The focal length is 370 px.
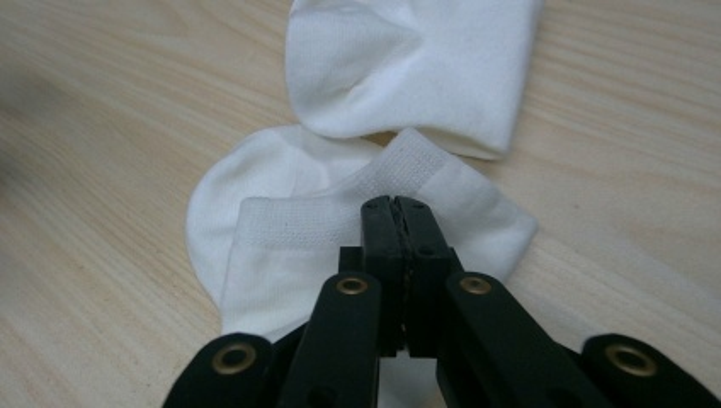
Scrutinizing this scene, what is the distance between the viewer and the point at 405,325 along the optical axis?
7.6cm

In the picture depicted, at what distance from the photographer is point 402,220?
3.42 inches

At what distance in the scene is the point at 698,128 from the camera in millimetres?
129

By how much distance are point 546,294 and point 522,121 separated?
0.210 ft

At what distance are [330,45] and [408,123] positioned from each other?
0.04 m

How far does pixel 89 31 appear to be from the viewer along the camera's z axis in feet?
0.62

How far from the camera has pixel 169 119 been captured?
15.8 centimetres

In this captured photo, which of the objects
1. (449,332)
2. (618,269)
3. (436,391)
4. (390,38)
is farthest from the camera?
(390,38)

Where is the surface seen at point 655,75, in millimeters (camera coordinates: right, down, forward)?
(112, -49, 139)

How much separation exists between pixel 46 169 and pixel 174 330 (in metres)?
0.10

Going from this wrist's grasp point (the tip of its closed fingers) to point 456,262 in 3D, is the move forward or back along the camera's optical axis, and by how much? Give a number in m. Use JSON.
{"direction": "back", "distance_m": 0.034}

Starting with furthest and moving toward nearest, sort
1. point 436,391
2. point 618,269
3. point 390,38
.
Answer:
point 390,38 → point 618,269 → point 436,391

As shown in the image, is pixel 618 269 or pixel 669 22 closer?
pixel 618 269

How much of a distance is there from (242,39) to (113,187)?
0.09 meters

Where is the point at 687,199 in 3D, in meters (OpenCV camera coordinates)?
(0.106, -0.001, 0.119)

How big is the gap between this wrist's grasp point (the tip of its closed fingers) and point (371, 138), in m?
0.04

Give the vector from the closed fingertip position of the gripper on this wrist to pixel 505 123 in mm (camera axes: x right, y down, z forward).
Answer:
(40, -33, 11)

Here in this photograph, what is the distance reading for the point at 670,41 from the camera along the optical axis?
0.14 metres

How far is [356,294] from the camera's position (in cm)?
6.7

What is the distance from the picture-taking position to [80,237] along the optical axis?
139mm

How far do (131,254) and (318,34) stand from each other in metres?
0.10

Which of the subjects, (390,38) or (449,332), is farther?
(390,38)

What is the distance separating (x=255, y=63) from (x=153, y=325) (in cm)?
11.4

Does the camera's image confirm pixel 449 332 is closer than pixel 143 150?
Yes

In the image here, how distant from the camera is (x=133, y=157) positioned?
0.498 ft

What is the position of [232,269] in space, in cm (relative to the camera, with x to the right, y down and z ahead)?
(-3.9, 2.0, 11.2)

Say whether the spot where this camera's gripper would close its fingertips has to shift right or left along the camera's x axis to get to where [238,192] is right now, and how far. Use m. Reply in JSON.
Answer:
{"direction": "left", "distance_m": 0.052}
